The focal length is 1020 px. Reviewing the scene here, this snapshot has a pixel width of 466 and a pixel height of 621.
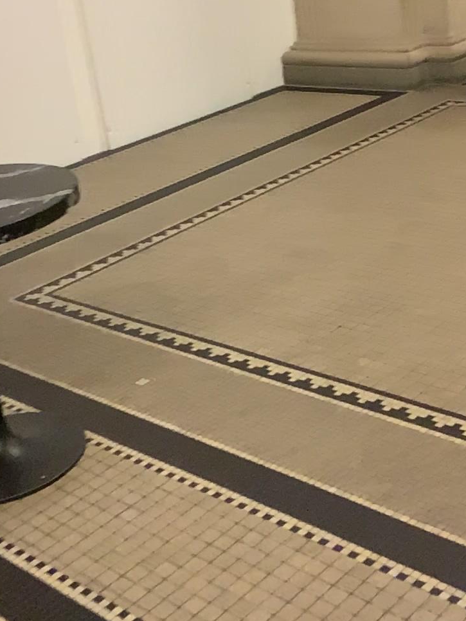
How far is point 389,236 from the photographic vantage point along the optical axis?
3.85 meters

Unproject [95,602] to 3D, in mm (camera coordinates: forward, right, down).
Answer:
(2170, -281, 595)

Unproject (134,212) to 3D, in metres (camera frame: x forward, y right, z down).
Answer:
(4.51, -0.44, -0.43)

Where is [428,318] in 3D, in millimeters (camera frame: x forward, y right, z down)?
(3170, 603, 24)

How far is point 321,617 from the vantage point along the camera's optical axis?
2036mm

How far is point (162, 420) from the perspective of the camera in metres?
2.83

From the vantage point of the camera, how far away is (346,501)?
93.4 inches

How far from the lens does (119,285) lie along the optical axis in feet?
12.3

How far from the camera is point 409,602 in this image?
204 centimetres

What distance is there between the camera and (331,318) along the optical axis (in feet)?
10.7

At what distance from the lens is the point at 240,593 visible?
2135mm

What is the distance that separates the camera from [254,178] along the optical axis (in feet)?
15.6
